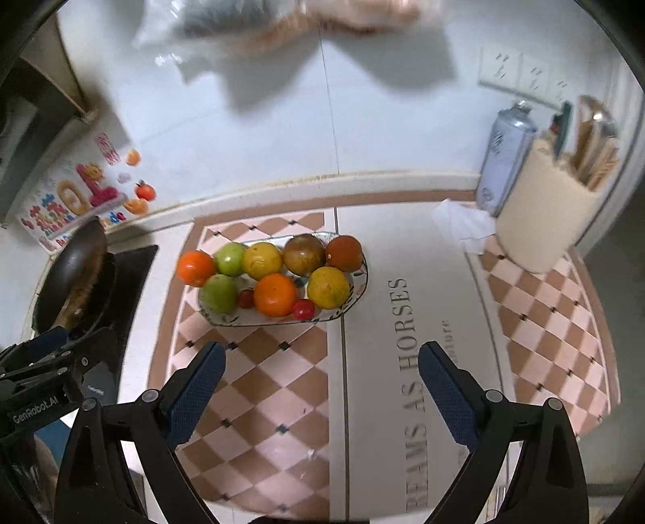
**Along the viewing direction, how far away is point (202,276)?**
0.345 m

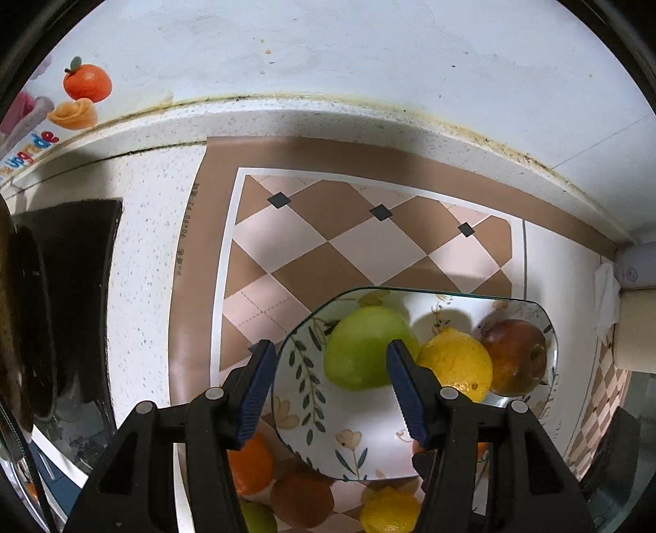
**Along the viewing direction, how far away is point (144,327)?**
0.176 m

